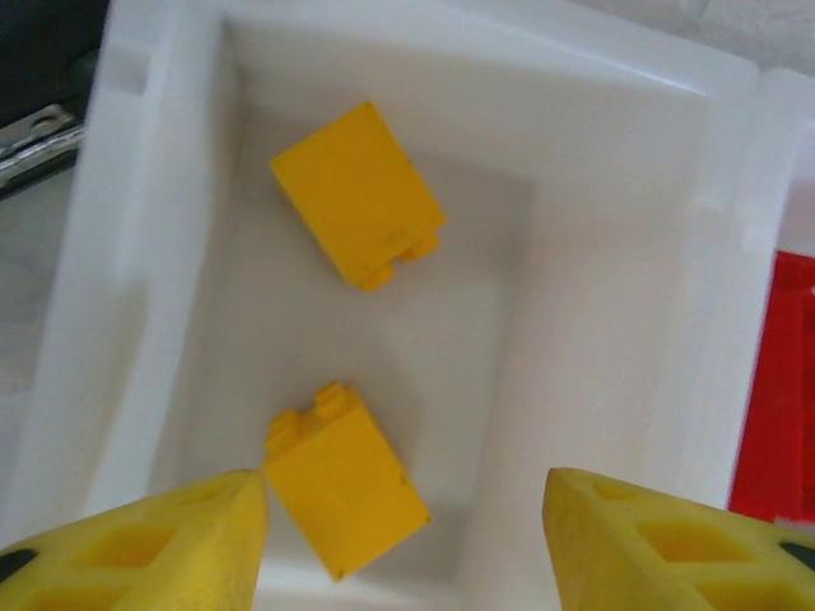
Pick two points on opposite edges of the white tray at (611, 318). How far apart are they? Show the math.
Real span ≈ 13.0 cm
Opposite edges: (67, 230), (750, 379)
Apparent span = √((750 − 67)² + (379 − 230)²) = 699 px
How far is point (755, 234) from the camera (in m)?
0.10
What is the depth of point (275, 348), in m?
0.16
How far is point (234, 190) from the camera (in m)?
0.15
